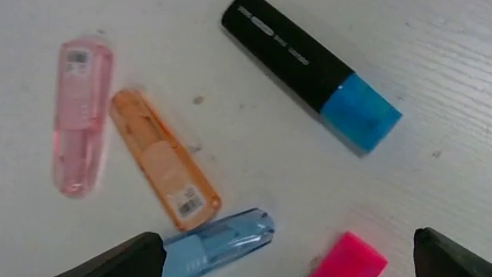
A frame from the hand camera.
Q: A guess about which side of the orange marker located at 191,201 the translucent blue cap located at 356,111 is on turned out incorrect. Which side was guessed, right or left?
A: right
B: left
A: B: left
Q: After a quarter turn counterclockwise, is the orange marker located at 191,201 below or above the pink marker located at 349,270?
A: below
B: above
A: A: below
